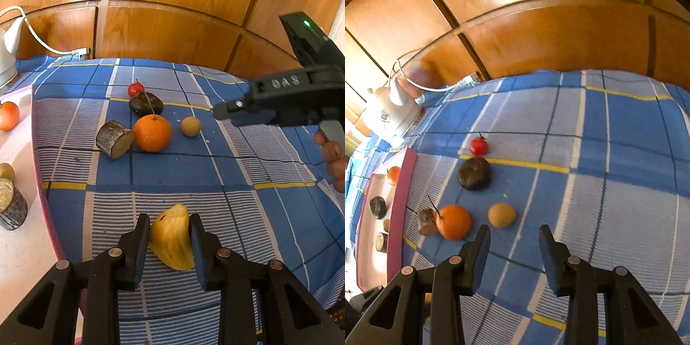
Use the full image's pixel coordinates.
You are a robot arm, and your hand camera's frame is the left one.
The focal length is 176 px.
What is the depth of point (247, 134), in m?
0.262
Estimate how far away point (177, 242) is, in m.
0.100
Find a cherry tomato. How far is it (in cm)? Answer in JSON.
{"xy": [136, 88], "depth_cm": 23.8}
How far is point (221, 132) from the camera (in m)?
0.246
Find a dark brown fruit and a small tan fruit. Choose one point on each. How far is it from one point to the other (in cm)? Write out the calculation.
Dark brown fruit: at (146, 103), depth ≈ 21.1 cm
Small tan fruit: at (190, 126), depth ≈ 21.0 cm
Offset in the image plane ≈ 6.4 cm
Depth offset = 21.1 - 21.0 = 0.1 cm
Straight-line distance = √(offset in the image plane² + depth offset²) = √(6.4² + 0.1²) = 6.4 cm
